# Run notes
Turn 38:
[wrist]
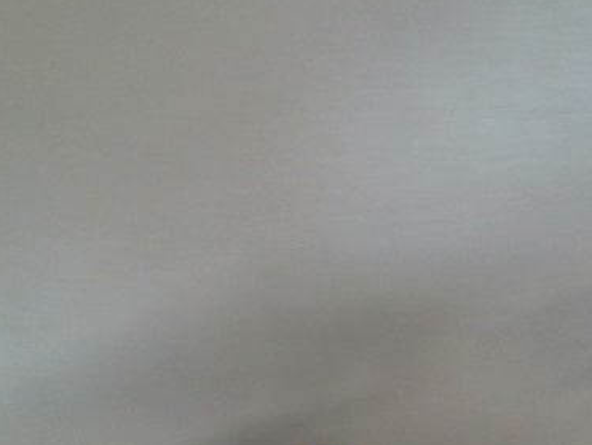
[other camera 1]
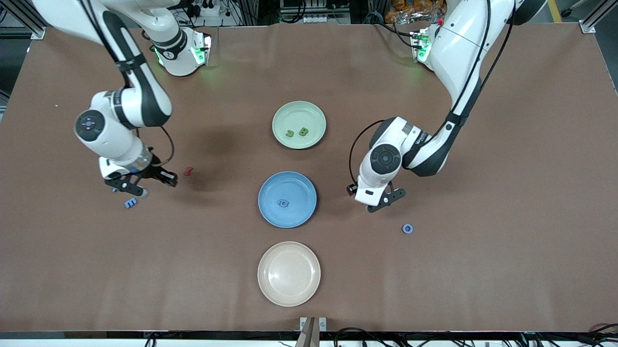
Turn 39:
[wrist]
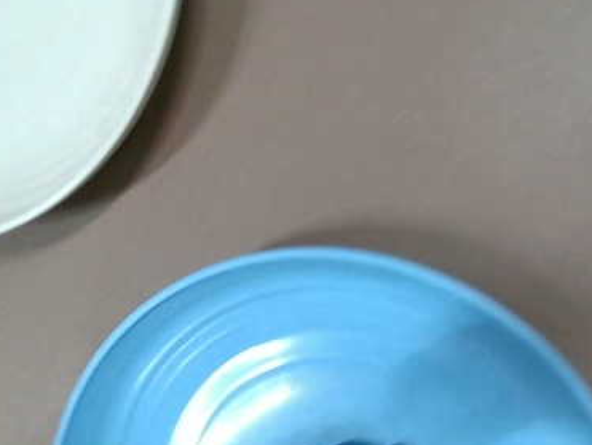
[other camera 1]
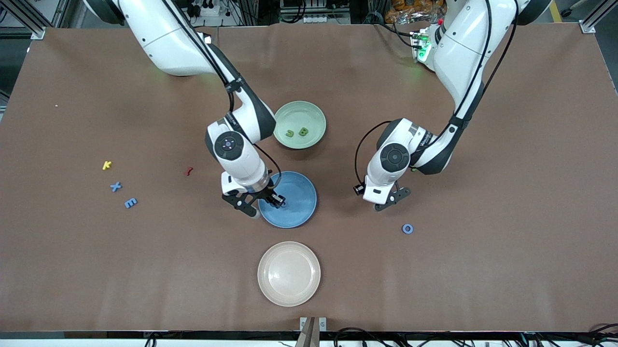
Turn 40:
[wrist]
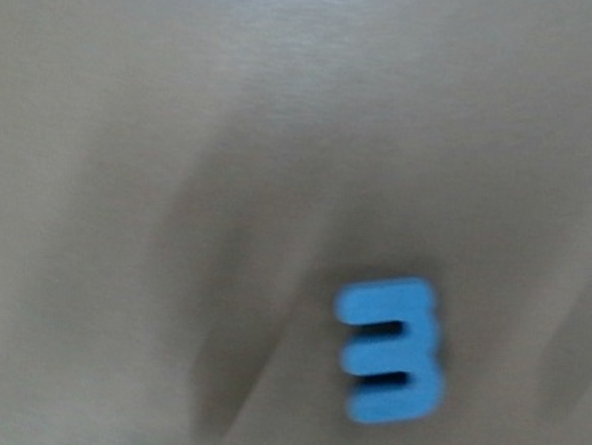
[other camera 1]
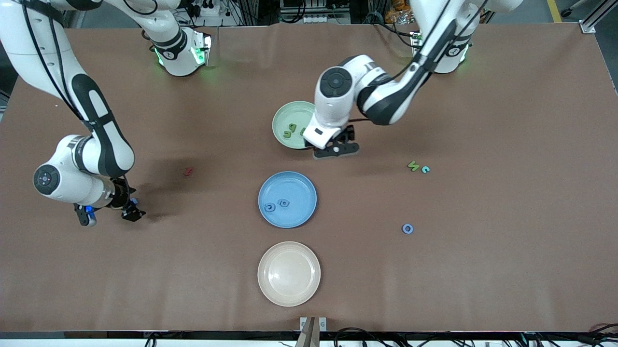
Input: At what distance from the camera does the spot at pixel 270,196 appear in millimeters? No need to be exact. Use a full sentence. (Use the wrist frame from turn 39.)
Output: The range from the camera to the spot at pixel 270,196 is 212 millimeters.
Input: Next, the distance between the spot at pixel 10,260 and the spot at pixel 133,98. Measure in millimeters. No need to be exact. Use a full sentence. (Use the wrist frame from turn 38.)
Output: The spot at pixel 10,260 and the spot at pixel 133,98 sit about 84 millimeters from each other.
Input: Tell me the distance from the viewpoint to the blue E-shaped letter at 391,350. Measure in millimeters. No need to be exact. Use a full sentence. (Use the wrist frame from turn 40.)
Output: The camera is separated from the blue E-shaped letter at 391,350 by 150 millimeters.
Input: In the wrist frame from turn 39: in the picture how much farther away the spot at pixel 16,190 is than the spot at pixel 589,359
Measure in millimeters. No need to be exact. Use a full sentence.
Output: The camera's distance to the spot at pixel 16,190 is greater than its distance to the spot at pixel 589,359 by 61 millimeters.
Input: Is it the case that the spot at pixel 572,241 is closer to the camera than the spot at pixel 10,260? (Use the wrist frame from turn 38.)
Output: Yes
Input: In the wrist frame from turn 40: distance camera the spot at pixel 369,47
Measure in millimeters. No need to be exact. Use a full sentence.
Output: Relative to the camera, the spot at pixel 369,47 sits at a depth of 147 millimeters.
